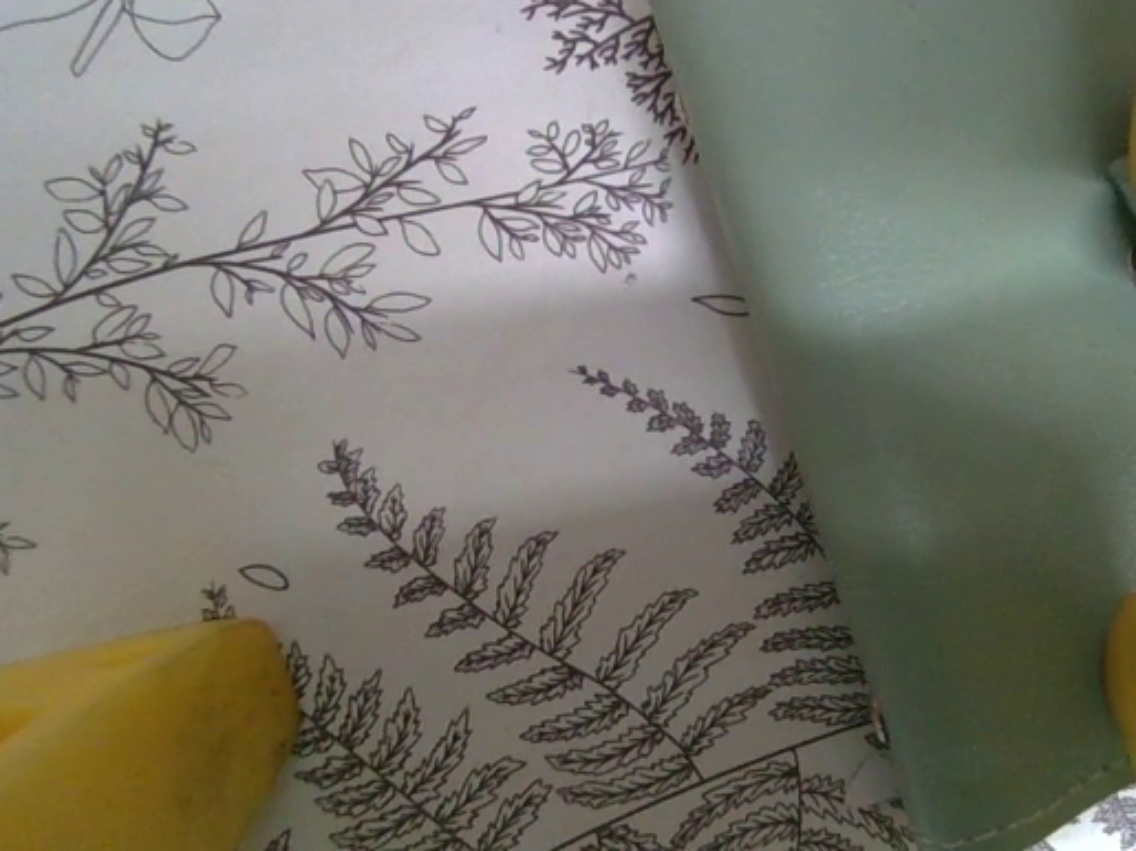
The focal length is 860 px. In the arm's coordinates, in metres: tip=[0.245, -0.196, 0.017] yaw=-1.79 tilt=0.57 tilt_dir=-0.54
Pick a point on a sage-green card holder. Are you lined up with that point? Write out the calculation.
Sage-green card holder: pixel (951, 345)
Going straight down, the gripper lands at: (677, 623)
Gap right in the picture: about 0.028 m
Gap up in the picture: about 0.031 m
Picture right, in the arm's axes = (cos(yaw), sin(yaw)) = (cos(-1.79), sin(-1.79)) = (-0.217, -0.976)
Picture up, in the arm's axes = (-sin(yaw), cos(yaw)) = (0.976, -0.217)
Move = gap right * picture right + gap up * picture up = 0.028 * (-0.217, -0.976) + 0.031 * (0.976, -0.217) = (0.024, -0.034) m
Target = tip + move = (0.245, -0.196) + (0.024, -0.034) = (0.269, -0.230) m
Length of the move = sqrt(0.024^2 + (-0.034)^2) = 0.042 m
Lined up (within 0.02 m)? 0.042 >= 0.02, so no
